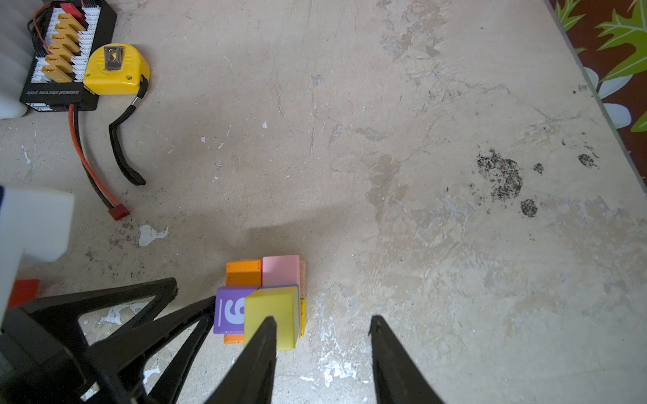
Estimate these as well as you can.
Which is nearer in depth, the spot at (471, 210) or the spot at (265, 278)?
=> The spot at (265, 278)
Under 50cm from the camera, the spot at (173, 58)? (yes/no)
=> Yes
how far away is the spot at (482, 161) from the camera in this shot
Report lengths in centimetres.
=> Approximately 26.1cm
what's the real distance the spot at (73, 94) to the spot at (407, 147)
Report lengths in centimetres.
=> Approximately 38.0cm
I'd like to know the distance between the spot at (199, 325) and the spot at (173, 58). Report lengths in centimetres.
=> Approximately 30.1cm
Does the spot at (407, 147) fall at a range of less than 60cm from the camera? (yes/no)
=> Yes
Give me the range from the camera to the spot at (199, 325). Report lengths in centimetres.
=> Approximately 16.3cm
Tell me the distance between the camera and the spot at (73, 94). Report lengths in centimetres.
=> Approximately 25.4cm
